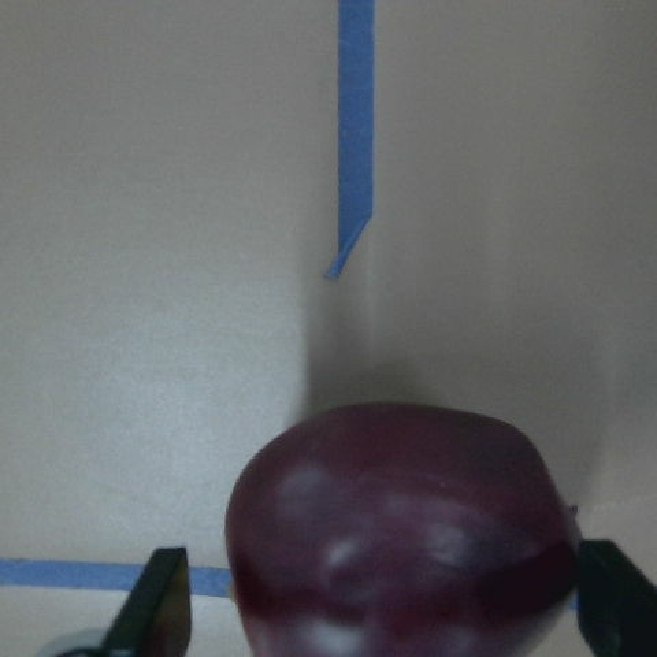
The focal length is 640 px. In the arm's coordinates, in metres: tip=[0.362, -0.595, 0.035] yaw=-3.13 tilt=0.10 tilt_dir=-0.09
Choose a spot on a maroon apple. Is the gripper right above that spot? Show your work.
Maroon apple: at (397, 530)
Spot straight below the gripper: (378, 557)
Error right in the image ≈ 0.005 m
Error up in the image ≈ 0.015 m
Image right, in the arm's axes = (cos(yaw), sin(yaw)) = (cos(-3.13), sin(-3.13)) = (-1.000, -0.012)
Image up, in the arm's axes = (-sin(yaw), cos(yaw)) = (0.012, -1.000)
Move = error right · image right + error up · image up = 0.005 · (-1.000, -0.012) + 0.015 · (0.012, -1.000) = (-0.005, -0.015) m
Goal = tip + move = (0.362, -0.595) + (-0.005, -0.015) = (0.357, -0.610) m
Length of the move = √((-0.005)² + (-0.015)²) = 0.016 m
Lined up (within 0.02 m)? 0.016 < 0.02, so yes
